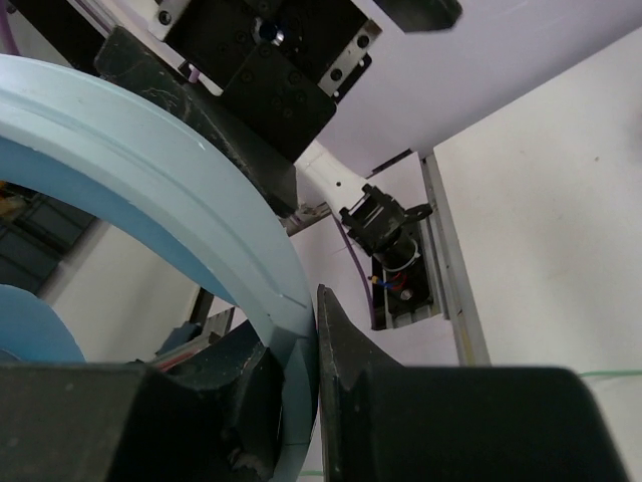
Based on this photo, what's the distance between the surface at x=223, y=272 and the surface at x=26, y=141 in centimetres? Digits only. 4.6
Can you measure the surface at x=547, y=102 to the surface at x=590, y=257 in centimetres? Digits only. 34.7
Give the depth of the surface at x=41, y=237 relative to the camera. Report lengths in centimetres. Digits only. 187.2
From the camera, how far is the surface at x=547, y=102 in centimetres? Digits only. 66.8
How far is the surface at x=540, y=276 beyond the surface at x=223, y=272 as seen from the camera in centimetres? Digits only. 38.9
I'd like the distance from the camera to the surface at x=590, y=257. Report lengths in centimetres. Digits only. 45.0
